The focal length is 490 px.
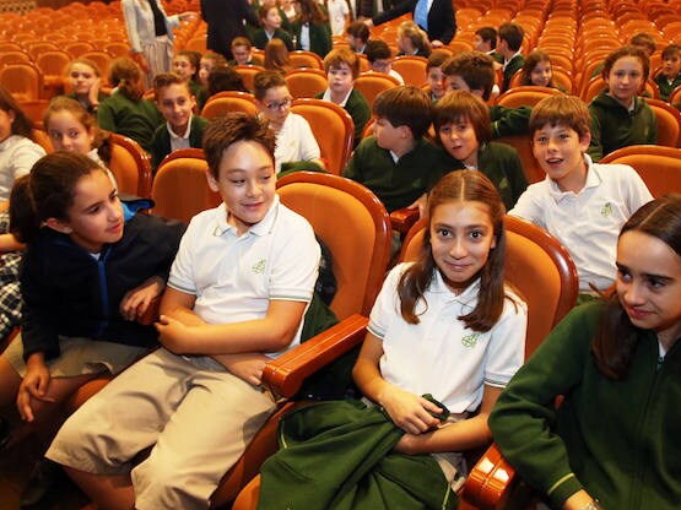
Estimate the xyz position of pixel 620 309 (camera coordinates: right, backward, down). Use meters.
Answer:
(0.62, -1.01, 0.12)

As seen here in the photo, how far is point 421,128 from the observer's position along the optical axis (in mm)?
2329

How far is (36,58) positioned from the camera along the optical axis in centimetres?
753

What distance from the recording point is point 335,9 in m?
8.57

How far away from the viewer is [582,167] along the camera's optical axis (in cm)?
177

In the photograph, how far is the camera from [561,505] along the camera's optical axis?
0.98m

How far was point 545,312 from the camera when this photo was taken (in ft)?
4.37

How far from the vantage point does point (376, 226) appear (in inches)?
67.2

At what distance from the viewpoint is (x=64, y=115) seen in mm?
2457

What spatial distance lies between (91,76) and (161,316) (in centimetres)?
286

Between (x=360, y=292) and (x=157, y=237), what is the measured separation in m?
0.74

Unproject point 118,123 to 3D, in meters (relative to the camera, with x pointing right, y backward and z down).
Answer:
(-1.45, -3.49, -0.87)

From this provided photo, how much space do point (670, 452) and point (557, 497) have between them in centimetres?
26

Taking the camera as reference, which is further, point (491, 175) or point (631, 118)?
point (631, 118)

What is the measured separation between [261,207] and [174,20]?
5.49 metres

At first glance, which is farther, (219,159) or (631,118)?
(631,118)

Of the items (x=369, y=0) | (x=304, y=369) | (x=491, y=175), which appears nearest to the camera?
(x=304, y=369)

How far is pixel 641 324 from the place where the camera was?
95 centimetres

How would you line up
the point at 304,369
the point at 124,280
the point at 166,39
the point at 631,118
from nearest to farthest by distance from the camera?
the point at 304,369 → the point at 124,280 → the point at 631,118 → the point at 166,39

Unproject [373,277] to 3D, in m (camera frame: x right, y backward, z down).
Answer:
(0.12, -1.73, 0.08)

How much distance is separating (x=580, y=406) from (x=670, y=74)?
4.36m

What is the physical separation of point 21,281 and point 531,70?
3411 millimetres
